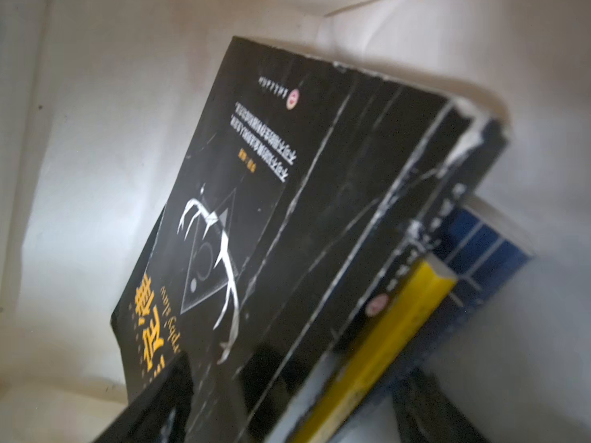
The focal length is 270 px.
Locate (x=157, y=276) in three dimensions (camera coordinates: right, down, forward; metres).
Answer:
(-0.082, 0.030, 0.157)

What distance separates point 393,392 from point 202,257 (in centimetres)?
9.1

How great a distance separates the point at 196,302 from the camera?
0.398 ft

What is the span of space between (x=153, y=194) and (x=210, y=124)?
6.5 cm

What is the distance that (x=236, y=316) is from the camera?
0.332 feet

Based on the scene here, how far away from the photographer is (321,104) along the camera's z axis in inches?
3.61

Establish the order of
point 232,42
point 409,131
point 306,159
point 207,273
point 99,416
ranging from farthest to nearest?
point 99,416
point 232,42
point 207,273
point 306,159
point 409,131

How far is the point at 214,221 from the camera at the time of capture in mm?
124

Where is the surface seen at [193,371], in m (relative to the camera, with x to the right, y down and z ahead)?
(-0.043, 0.058, 0.113)

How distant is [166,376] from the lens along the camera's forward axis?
0.293 feet

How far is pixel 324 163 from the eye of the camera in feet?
0.280

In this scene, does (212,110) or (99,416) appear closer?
(212,110)

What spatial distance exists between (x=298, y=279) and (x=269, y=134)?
0.056m

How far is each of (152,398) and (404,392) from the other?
0.248 feet

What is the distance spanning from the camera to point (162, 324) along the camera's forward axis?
5.53 inches

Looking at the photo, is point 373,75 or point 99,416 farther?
point 99,416

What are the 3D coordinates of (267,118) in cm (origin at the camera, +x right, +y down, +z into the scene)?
(-1.2, -4.0, 11.1)

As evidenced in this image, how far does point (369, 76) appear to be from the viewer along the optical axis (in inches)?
3.14

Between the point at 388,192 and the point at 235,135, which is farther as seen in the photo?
the point at 235,135

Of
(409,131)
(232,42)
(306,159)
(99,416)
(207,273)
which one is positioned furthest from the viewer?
(99,416)

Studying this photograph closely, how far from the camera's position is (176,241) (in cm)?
14.8

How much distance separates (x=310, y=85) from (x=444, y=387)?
0.359ft

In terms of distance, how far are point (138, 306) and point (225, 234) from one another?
0.311 feet
